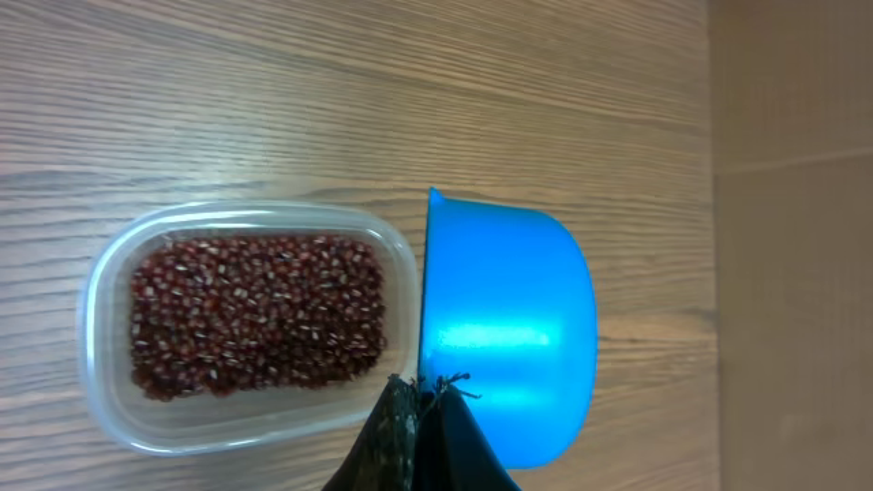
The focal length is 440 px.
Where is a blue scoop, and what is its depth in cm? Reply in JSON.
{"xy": [510, 308], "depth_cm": 10.7}
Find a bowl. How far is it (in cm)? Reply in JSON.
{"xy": [201, 423], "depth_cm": 26.8}
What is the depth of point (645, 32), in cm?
47.1
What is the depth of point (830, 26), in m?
0.43
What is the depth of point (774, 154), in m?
0.47
